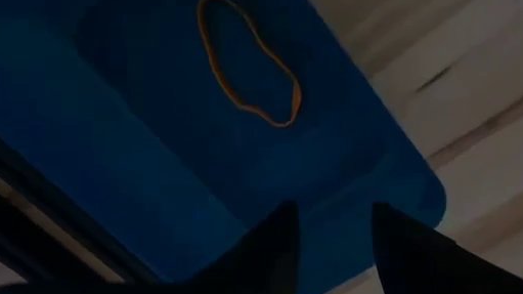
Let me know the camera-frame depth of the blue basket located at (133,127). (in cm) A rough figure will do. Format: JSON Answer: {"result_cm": 19}
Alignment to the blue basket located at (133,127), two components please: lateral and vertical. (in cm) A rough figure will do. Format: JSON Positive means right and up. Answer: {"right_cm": -11, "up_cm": 1}
